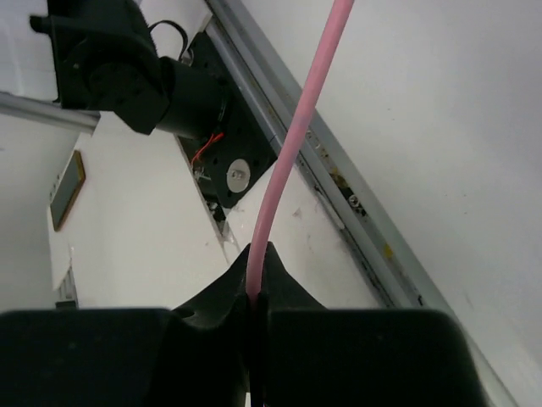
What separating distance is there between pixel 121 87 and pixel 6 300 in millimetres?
742

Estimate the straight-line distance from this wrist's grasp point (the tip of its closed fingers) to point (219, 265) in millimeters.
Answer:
178

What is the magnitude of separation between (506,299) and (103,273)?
0.516 metres

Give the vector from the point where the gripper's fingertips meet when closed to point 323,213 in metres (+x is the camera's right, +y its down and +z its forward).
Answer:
(0.041, -0.014, 0.083)

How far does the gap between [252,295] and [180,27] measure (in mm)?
382

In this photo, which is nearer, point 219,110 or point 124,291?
point 219,110

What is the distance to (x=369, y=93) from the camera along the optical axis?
8.49 inches

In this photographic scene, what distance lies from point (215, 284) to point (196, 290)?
0.858 ft

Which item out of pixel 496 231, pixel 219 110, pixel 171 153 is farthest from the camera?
pixel 171 153

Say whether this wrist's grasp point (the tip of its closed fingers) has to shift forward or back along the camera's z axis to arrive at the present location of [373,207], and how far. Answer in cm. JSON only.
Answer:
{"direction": "forward", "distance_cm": 5.9}

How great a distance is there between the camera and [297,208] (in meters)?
0.247

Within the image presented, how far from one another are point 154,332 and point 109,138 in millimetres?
575

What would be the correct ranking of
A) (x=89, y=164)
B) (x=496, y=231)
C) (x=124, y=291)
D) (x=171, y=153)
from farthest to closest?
(x=89, y=164)
(x=124, y=291)
(x=171, y=153)
(x=496, y=231)

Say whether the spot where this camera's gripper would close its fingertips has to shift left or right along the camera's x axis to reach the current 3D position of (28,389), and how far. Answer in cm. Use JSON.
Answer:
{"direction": "left", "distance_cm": 1.6}

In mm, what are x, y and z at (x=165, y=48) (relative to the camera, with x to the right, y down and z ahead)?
(-132, -194, 410)

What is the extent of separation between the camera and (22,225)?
0.736 metres

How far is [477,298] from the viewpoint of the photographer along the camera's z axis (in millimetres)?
164

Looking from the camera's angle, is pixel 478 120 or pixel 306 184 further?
pixel 306 184

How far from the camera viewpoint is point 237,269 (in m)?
0.108

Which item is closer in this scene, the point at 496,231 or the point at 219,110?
the point at 496,231

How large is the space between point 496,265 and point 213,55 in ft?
0.977

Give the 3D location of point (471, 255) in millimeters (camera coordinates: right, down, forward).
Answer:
(100, 25, 167)

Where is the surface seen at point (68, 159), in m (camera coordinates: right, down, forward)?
(-0.413, -0.093, 0.670)

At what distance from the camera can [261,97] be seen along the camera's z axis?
0.953 feet

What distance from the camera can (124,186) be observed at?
485mm

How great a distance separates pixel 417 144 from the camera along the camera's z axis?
191mm

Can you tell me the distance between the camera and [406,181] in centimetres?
19.4
